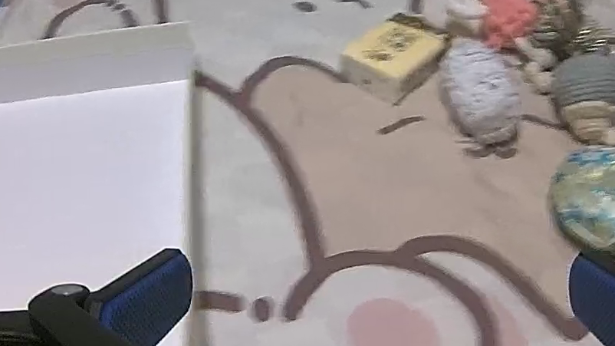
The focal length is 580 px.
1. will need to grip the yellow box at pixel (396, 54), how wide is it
Something like 0.058 m.
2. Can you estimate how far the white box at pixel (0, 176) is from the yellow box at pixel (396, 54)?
It comes to 0.296 m.
